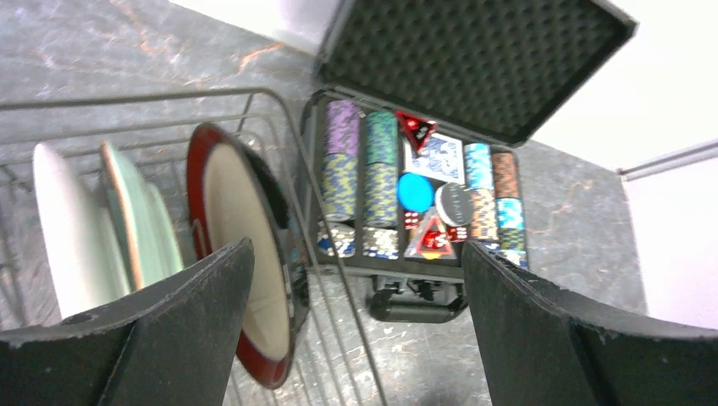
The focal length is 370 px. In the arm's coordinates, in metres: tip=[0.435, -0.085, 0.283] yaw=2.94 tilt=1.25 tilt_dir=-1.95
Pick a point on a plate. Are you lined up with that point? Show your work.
Plate: pixel (85, 261)
Spot straight below the gripper: (245, 296)
Error right in the image ≈ -0.105 m
Error up in the image ≈ 0.000 m
Image right, in the arm's axes = (cos(yaw), sin(yaw)) = (cos(2.94), sin(2.94)) = (-0.980, 0.200)
Image up, in the arm's axes = (-sin(yaw), cos(yaw)) = (-0.200, -0.980)
Move = error right × image right + error up × image up = -0.105 × (-0.980, 0.200) + 0.000 × (-0.200, -0.980) = (0.103, -0.021) m
Goal = tip + move = (0.435, -0.085) + (0.103, -0.021) = (0.538, -0.106) m
Length of the move = √(0.103² + (-0.021)²) = 0.105 m
Lined up (within 0.02 m)? 0.105 ≥ 0.02, so no
